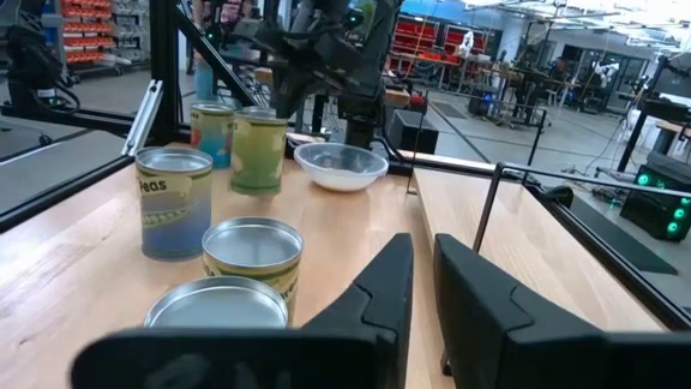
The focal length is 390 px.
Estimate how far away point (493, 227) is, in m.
0.505
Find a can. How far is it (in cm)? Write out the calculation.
Location: (174, 167)
Opposite edges: (173, 148), (173, 259)
Size in pixels = 259 - 148 = 111 px
Physical size: about 11.2 cm
Distance = focal length * physical size / size in pixels = 390 * 11.2 / 111 = 39.4 cm
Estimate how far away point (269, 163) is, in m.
0.546
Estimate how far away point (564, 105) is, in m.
4.441
